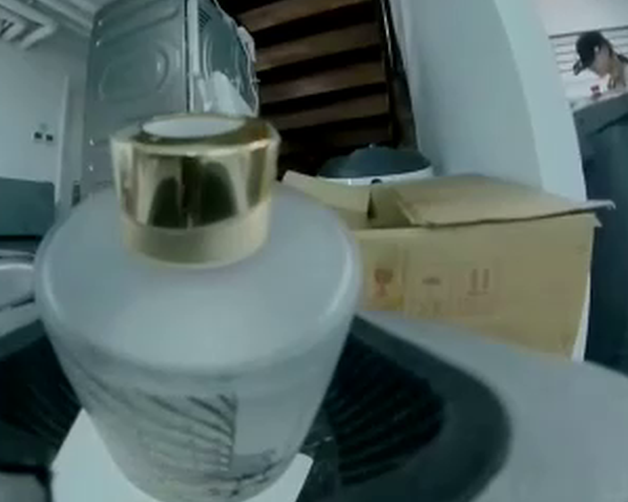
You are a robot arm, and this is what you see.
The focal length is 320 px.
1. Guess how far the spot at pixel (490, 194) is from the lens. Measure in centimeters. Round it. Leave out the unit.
57
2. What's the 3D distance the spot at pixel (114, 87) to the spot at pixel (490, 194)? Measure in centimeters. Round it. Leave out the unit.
110
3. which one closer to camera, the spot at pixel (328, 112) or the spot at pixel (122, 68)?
spot at pixel (122, 68)
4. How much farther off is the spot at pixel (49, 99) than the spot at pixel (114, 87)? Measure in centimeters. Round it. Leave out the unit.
93
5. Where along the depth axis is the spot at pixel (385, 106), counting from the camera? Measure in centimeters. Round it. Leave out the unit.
219
